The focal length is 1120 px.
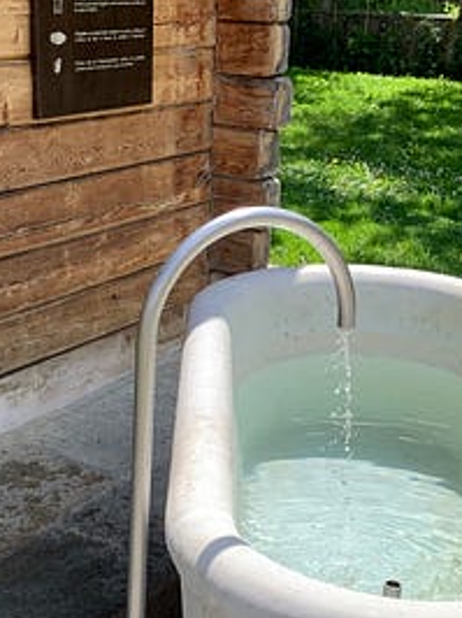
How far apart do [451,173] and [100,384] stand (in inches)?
185

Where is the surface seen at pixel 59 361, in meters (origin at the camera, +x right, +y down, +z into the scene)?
(-0.62, 0.19, 4.04)

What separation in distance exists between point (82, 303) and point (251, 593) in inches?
108

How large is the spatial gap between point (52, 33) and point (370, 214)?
365cm

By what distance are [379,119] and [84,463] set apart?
24.6 ft

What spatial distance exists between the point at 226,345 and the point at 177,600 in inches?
29.0

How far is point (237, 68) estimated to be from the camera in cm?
463

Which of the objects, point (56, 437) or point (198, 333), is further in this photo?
point (56, 437)

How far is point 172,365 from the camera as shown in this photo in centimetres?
461

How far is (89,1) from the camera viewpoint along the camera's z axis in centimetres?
379

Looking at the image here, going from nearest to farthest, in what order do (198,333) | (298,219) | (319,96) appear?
(298,219)
(198,333)
(319,96)

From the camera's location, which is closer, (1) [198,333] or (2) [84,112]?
(1) [198,333]

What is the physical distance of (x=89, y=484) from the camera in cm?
347

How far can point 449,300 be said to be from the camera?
3157 millimetres

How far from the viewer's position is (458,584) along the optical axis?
251 cm

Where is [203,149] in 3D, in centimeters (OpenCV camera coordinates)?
(-12, -66, 469)

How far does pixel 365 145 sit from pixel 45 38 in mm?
5971

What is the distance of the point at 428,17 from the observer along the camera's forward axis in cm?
1401

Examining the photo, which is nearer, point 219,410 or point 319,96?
point 219,410

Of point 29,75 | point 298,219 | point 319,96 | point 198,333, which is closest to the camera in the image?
point 298,219

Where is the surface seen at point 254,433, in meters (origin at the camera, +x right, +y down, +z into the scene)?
(0.06, 0.35, 3.12)

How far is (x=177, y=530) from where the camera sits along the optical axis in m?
1.64

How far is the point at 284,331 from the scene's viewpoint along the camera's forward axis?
3253 mm
